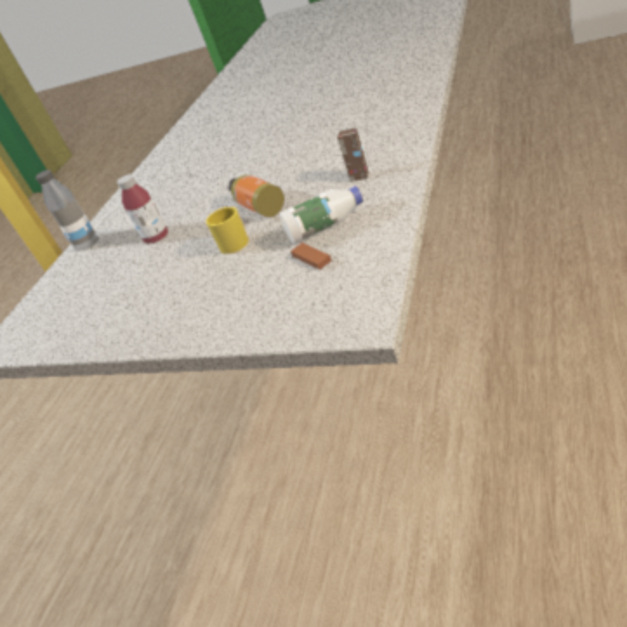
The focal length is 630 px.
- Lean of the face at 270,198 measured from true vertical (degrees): 1 deg
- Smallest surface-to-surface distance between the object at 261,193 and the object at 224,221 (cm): 4 cm
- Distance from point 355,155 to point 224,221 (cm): 26 cm
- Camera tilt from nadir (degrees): 53 deg
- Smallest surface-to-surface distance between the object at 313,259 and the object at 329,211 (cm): 1 cm
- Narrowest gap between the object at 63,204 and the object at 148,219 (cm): 12 cm
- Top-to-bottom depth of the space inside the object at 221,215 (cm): 6 cm
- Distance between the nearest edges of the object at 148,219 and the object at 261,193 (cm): 14 cm
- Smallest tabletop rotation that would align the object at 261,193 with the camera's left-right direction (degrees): 53 deg
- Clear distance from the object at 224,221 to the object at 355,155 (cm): 21 cm
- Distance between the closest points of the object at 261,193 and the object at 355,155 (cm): 12 cm
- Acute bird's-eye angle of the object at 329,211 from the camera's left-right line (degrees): 21 deg
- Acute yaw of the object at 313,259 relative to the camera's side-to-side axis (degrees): 51 deg
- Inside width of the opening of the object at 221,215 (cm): 5 cm
